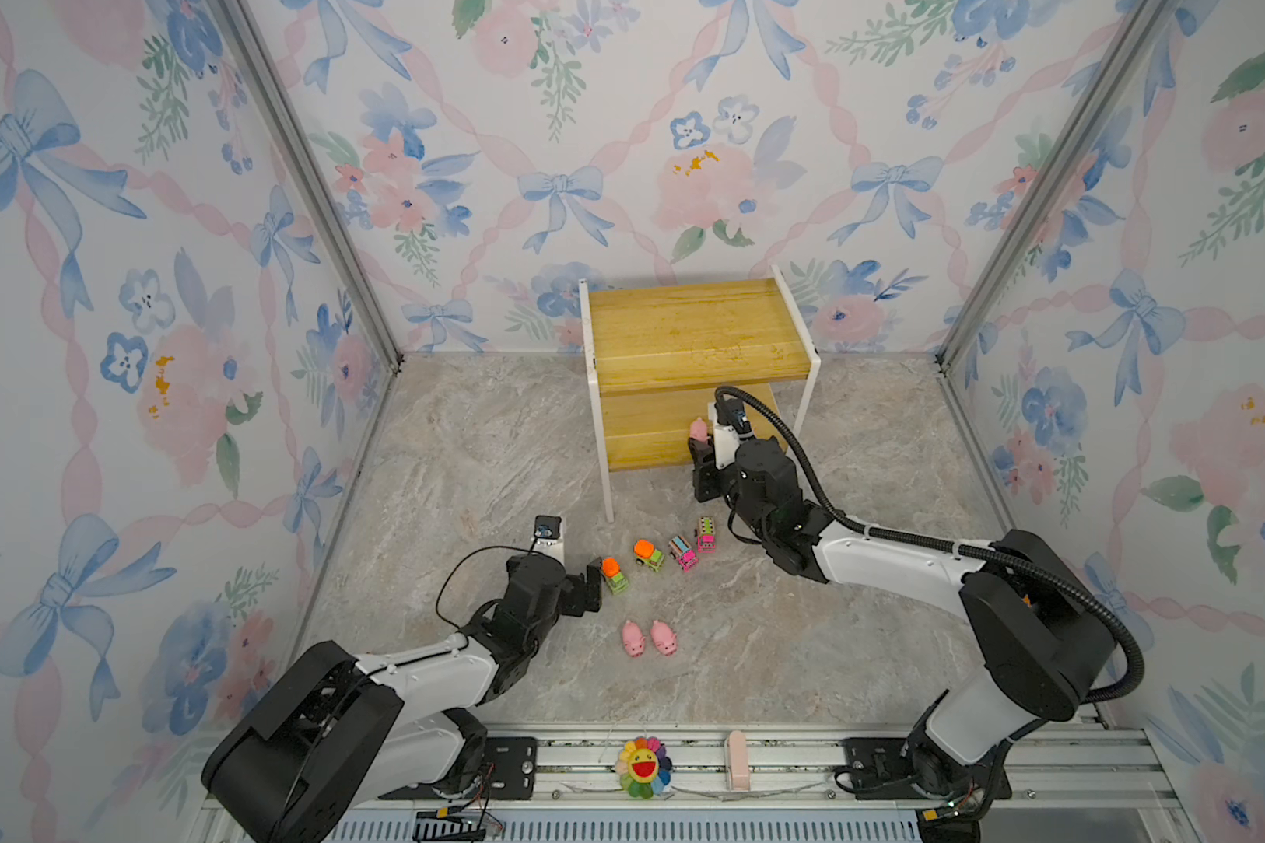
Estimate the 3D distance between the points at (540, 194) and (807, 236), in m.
0.477
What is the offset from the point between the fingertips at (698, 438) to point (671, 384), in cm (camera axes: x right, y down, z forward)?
-4.9, -7.5, -14.4
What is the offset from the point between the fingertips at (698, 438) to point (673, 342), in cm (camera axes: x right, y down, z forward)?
-4.4, -13.4, -9.9
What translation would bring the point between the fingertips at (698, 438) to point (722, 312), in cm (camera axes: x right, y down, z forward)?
2.8, -18.2, -6.0
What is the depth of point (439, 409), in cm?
114.2
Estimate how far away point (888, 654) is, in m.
0.850
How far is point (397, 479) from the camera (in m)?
1.039
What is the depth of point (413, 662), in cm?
53.4
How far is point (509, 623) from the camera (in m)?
0.689
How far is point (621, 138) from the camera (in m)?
0.919
